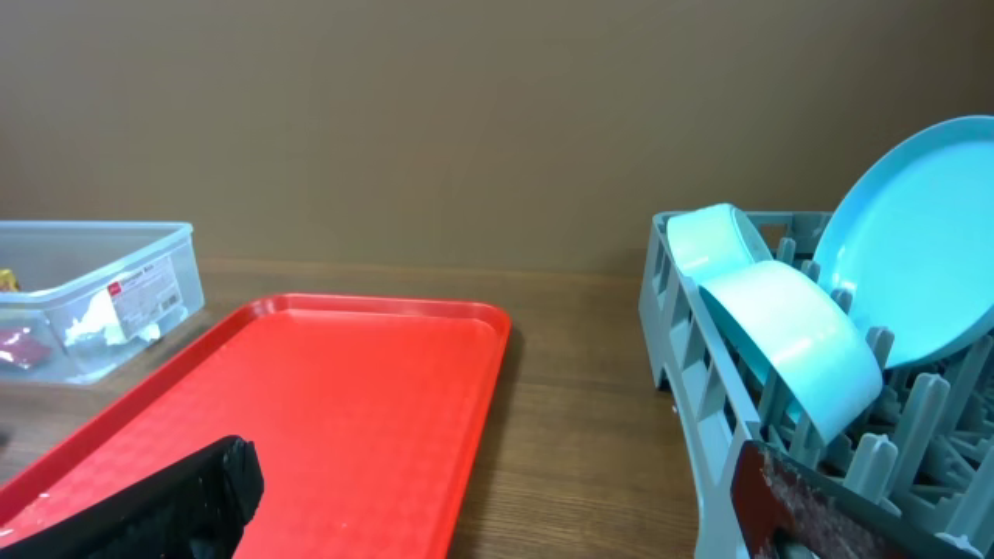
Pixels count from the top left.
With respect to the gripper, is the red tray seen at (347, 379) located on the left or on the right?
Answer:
Left, that's it.
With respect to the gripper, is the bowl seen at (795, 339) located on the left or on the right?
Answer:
Right, that's it.
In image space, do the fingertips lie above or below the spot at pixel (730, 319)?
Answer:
In the shot, the fingertips are below the spot at pixel (730, 319).
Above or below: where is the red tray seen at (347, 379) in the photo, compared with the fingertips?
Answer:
In the photo, the red tray seen at (347, 379) is above the fingertips.
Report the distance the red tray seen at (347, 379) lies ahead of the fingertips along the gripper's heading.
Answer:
11.4 inches.
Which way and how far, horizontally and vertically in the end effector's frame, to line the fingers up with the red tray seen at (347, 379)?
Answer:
Go 5.1 inches to the left and 7.6 inches down.
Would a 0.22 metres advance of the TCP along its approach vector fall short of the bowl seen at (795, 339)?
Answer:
no
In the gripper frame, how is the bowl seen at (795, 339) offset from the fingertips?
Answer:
The fingertips will meet the bowl seen at (795, 339) after a gripper-frame move of 6.3 inches to the right, 2.7 inches down and 6.2 inches forward.
